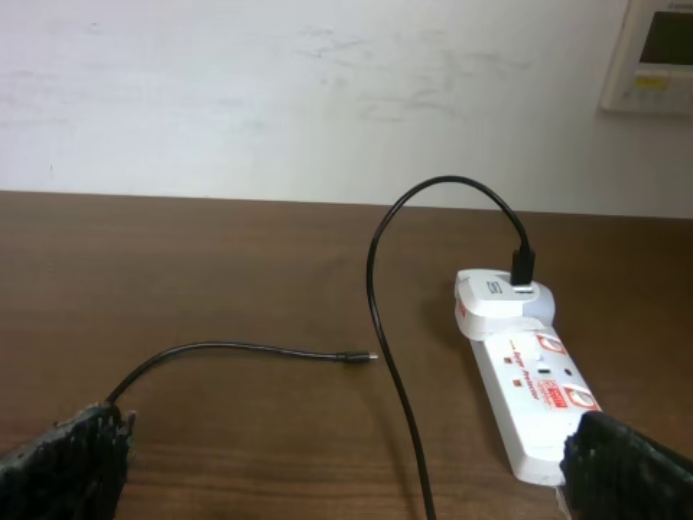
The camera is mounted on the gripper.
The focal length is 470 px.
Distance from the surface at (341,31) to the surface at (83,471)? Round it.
About 54 cm.

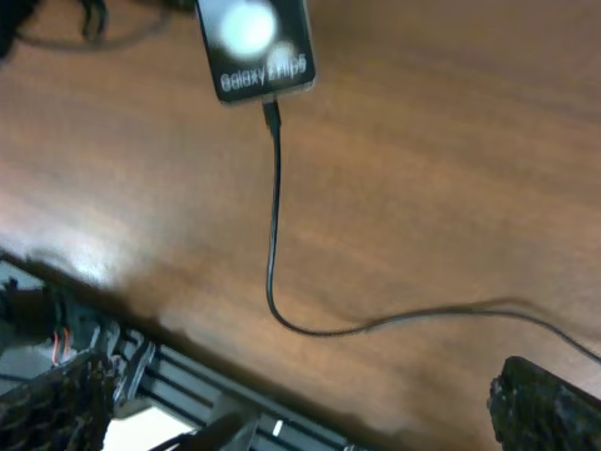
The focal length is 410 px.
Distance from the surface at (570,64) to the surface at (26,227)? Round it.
About 62 cm.

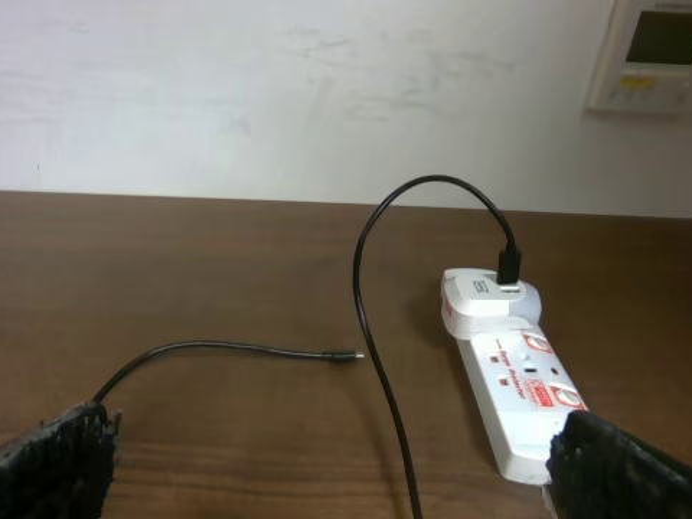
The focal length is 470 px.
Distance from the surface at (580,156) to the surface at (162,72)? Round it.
About 53 cm.

